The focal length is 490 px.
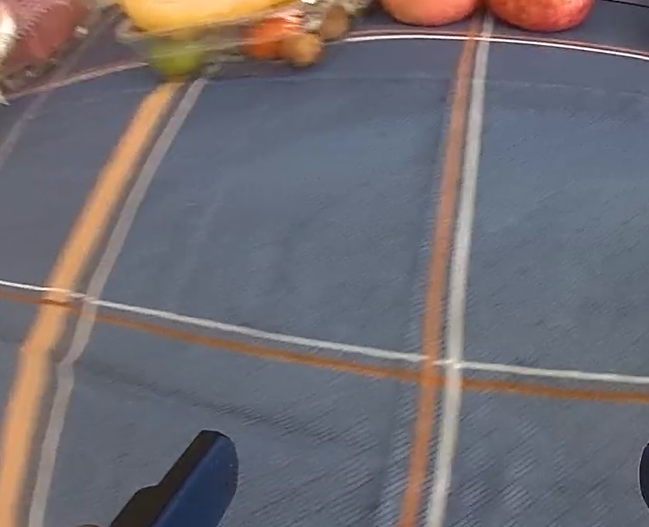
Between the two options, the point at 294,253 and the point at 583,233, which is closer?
the point at 583,233

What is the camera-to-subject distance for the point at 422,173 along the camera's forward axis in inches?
9.48

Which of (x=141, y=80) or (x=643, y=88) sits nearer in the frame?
(x=643, y=88)

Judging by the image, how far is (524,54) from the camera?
0.893 ft

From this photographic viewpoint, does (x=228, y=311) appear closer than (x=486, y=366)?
No

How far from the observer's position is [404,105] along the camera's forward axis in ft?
0.88

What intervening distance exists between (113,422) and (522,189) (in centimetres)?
23.0

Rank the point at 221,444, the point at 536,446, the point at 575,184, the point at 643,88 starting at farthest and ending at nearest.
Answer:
the point at 643,88 > the point at 575,184 > the point at 536,446 > the point at 221,444

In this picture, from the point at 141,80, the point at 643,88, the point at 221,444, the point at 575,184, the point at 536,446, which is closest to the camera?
the point at 221,444

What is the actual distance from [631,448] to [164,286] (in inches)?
9.10

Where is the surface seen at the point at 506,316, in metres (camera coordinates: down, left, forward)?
(0.022, -0.076, 0.192)

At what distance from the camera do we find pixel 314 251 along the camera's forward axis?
23.3 cm

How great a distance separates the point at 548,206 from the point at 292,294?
0.13 m

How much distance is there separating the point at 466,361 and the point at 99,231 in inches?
9.18

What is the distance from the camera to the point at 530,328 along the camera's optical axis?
186mm

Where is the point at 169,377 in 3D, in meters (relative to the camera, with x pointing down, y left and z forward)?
(0.052, 0.075, 0.219)

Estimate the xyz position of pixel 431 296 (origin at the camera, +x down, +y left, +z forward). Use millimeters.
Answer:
(14, -46, 206)

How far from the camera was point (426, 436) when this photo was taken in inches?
6.91

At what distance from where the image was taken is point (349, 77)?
29.7cm

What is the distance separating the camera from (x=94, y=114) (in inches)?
14.51

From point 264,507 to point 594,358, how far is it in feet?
0.48

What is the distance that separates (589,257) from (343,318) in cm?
11.4

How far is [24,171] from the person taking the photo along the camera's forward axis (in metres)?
0.36
